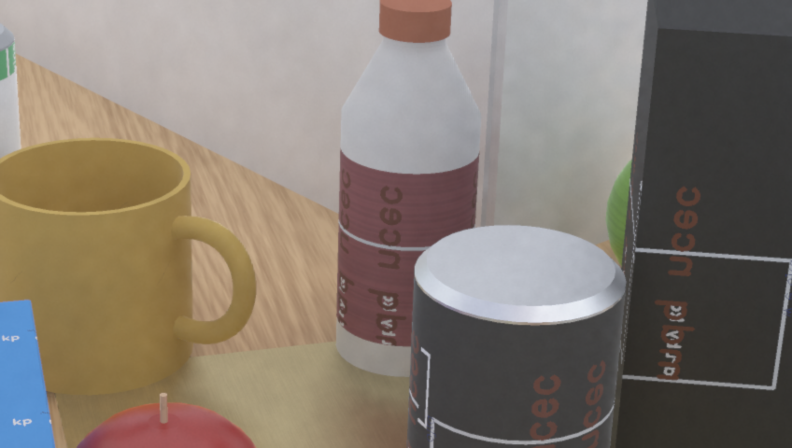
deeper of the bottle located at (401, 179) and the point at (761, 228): the bottle located at (401, 179)
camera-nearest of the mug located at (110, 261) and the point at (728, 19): the point at (728, 19)
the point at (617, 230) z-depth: 0.80 m
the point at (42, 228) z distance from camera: 0.68 m
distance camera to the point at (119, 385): 0.72 m
